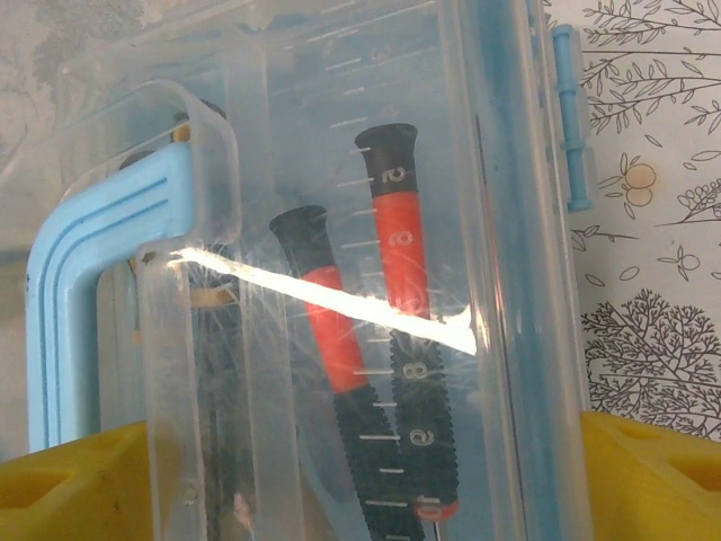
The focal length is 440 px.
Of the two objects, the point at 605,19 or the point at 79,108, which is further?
the point at 79,108

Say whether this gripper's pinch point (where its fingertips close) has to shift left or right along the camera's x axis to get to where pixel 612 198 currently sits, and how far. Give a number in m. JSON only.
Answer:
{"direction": "right", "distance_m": 0.096}

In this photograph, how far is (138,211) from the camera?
0.10 metres

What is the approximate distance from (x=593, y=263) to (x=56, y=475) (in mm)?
177

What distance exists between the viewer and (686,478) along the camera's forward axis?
0.06m

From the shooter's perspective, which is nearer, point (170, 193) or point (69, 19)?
point (170, 193)

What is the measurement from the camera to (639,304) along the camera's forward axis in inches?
6.56

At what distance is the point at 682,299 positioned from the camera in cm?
16.2

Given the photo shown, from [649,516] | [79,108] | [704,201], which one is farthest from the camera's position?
[79,108]

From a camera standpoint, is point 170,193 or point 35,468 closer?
point 35,468

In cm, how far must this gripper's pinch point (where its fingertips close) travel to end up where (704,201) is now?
15.4

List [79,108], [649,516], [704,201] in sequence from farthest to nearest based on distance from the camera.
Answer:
[79,108], [704,201], [649,516]

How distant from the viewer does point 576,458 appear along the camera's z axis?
87 millimetres

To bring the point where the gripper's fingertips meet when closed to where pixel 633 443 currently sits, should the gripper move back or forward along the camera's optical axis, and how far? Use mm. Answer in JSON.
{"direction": "back", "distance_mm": 19}

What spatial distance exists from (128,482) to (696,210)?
0.638ft

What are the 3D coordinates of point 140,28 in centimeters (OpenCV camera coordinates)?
(-13.4, -14.5, 26.1)

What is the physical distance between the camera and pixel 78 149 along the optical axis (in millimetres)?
280

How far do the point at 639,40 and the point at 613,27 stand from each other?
1.1 cm

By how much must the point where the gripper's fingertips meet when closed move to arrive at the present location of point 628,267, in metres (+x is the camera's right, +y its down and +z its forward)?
(0.101, -0.037, 0.075)

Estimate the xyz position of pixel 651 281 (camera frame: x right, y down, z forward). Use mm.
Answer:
(109, 4, 165)

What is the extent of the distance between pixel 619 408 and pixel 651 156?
9.8 cm

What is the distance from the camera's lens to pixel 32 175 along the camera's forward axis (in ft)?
0.95

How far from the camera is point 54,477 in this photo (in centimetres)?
7.0

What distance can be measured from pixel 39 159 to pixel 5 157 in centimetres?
3.0

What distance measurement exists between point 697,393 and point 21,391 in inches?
14.61

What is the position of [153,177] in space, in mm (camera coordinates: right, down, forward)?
(-44, -19, 92)

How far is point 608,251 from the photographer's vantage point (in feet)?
0.56
